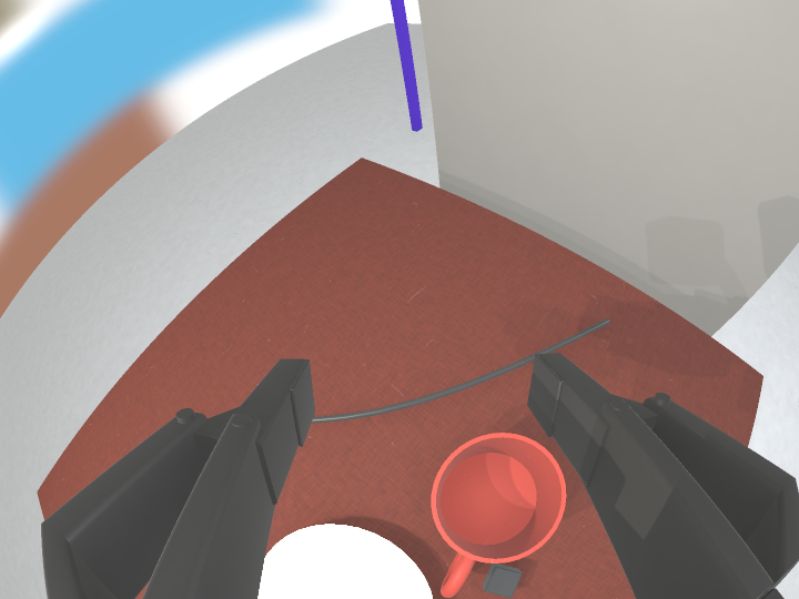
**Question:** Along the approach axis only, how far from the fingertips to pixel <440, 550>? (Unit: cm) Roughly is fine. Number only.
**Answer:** 7

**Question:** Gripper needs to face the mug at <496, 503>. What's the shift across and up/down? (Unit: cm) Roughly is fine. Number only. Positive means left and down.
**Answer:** -7, 16

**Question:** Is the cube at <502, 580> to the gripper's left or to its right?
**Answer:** right

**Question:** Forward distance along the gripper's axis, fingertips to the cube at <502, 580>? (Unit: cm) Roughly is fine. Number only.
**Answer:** 3

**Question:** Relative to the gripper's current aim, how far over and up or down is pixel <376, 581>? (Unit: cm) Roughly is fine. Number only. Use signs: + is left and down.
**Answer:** 2, 21

